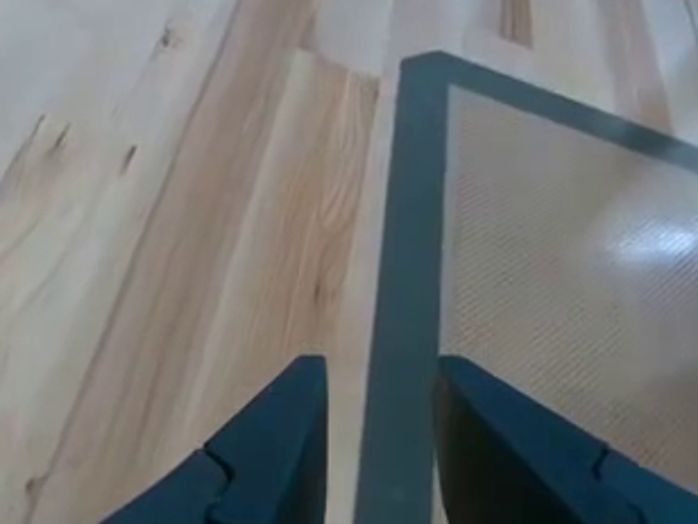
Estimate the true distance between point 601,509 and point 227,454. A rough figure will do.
~4 centimeters

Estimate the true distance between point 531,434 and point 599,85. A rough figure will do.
~41 centimeters

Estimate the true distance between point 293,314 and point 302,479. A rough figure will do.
~20 centimeters

